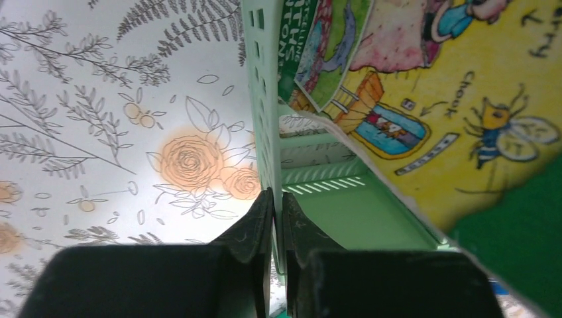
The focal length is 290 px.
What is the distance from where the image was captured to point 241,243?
3.18 inches

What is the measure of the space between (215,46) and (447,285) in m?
0.17

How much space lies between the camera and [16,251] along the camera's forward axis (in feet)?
0.65

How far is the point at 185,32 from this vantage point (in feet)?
0.52

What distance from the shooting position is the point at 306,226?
96 millimetres

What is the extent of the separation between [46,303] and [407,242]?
0.19m

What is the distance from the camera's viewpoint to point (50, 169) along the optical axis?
6.98 inches

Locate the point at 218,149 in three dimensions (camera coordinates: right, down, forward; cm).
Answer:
(-4.3, -0.9, 19.3)

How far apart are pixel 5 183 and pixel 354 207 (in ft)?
0.74

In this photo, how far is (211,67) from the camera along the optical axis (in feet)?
0.55

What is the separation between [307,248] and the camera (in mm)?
77

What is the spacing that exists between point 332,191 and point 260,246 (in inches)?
5.59

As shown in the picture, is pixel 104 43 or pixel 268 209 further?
pixel 104 43

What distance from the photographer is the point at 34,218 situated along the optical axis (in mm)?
190

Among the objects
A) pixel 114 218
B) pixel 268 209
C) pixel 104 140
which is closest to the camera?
pixel 268 209

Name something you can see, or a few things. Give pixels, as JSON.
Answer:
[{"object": "yellow picture book", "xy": [464, 99]}]

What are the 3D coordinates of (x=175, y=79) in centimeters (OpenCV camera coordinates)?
(-6.3, -4.9, 16.8)

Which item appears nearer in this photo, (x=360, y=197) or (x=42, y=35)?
(x=42, y=35)
